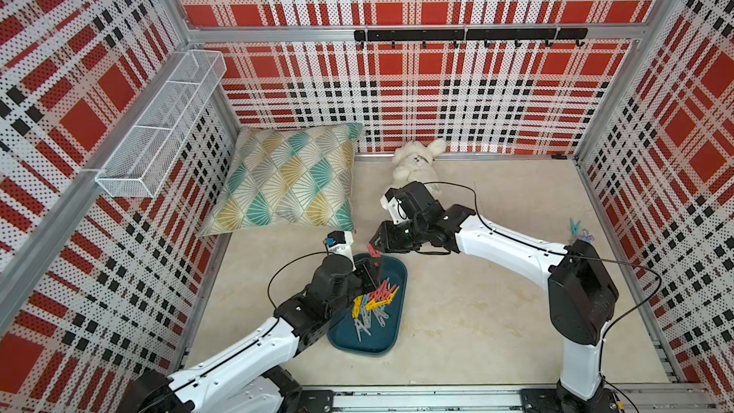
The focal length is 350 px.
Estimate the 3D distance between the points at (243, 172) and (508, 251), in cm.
76.8
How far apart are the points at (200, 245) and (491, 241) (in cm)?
83.3
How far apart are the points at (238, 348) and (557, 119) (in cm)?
111.4
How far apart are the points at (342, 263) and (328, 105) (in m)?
0.65
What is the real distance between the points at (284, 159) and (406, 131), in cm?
43.9
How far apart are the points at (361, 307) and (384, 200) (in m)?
0.28
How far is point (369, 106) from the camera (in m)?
1.14
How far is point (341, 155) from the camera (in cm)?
105.5
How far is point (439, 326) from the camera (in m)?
0.86
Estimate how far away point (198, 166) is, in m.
0.99
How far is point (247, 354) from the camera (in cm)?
50.8
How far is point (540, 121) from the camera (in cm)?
118.2
